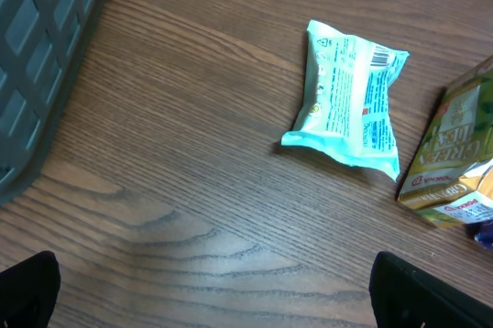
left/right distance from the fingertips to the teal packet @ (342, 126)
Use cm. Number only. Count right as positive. 9.5
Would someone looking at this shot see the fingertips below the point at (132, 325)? no
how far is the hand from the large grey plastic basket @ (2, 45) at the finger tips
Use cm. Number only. 12.2
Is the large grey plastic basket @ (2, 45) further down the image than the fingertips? no
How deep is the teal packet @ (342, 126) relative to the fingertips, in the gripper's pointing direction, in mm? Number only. 131
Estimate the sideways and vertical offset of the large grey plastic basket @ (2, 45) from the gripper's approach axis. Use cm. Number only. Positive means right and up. -8.6, 6.3
